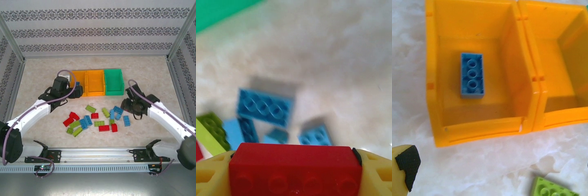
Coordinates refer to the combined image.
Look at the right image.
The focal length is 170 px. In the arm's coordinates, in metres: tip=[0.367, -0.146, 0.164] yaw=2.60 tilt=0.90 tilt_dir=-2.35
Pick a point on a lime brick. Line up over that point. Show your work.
Lime brick: at (553, 188)
Going straight down, the gripper lands at: (470, 161)
Error right in the image ≈ 0.111 m
Error up in the image ≈ -0.033 m
Image right, in the arm's axes = (cos(yaw), sin(yaw)) = (cos(2.60), sin(2.60)) = (-0.857, 0.516)
Image up, in the arm's axes = (-sin(yaw), cos(yaw)) = (-0.516, -0.857)
Move = error right · image right + error up · image up = 0.111 · (-0.857, 0.516) + (-0.033) · (-0.516, -0.857) = (-0.078, 0.086) m
New position = tip + move = (0.367, -0.146) + (-0.078, 0.086) = (0.289, -0.060) m
Distance to move = √((-0.078)² + 0.086²) = 0.116 m
Lined up before moving (within 0.02 m)? 0.116 ≥ 0.02, so no
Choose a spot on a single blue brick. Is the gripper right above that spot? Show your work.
Single blue brick: at (472, 74)
Going straight down, the gripper lands at: (470, 161)
Error right in the image ≈ -0.010 m
Error up in the image ≈ 0.115 m
Image right, in the arm's axes = (cos(yaw), sin(yaw)) = (cos(2.60), sin(2.60)) = (-0.857, 0.516)
Image up, in the arm's axes = (-sin(yaw), cos(yaw)) = (-0.516, -0.857)
Move = error right · image right + error up · image up = -0.010 · (-0.857, 0.516) + 0.115 · (-0.516, -0.857) = (-0.051, -0.104) m
New position = tip + move = (0.367, -0.146) + (-0.051, -0.104) = (0.316, -0.250) m
Distance to move = √((-0.051)² + (-0.104)²) = 0.116 m
Lined up (within 0.02 m)? 0.116 ≥ 0.02, so no
